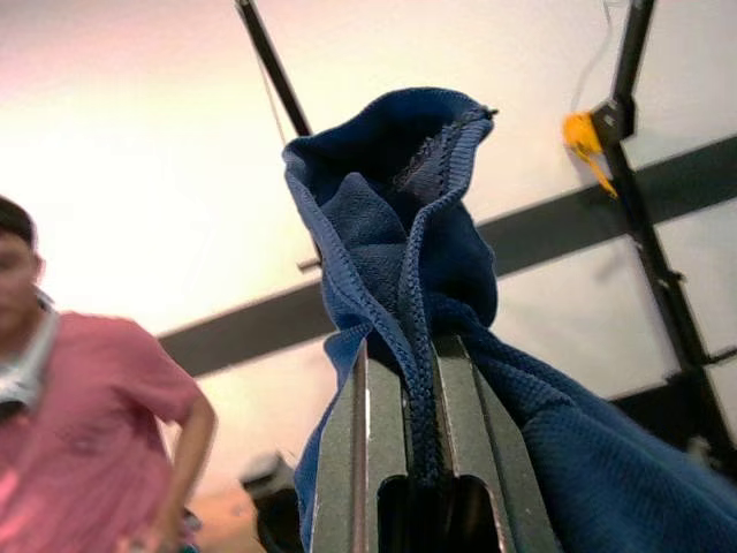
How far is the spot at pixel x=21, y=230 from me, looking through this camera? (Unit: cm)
approximately 87.3 cm

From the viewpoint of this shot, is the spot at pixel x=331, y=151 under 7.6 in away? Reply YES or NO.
YES

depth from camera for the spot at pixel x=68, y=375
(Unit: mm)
approximately 936 mm

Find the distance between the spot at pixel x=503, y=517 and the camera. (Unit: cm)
approximately 6.2 cm

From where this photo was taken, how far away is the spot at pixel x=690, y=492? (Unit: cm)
approximately 7.7 cm

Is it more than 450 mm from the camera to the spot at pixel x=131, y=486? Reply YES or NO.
YES

